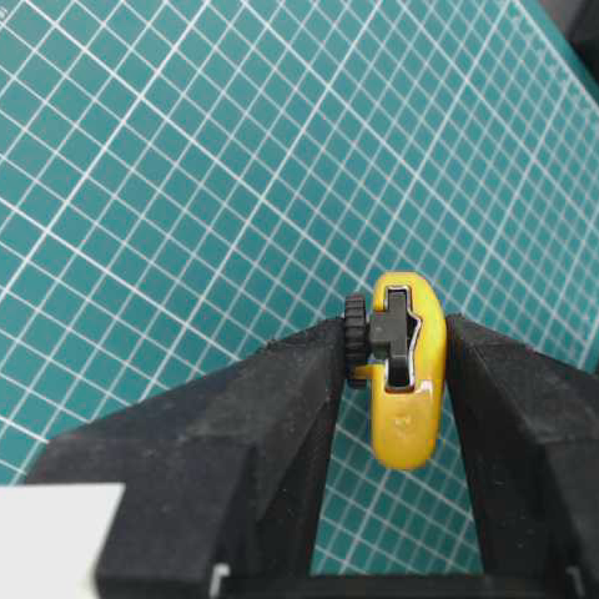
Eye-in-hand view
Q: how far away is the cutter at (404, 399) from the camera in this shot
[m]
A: 0.137 meters.
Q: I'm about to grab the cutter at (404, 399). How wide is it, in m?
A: 0.016 meters or so.
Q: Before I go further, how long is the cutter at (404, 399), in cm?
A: That's around 3.6 centimeters.
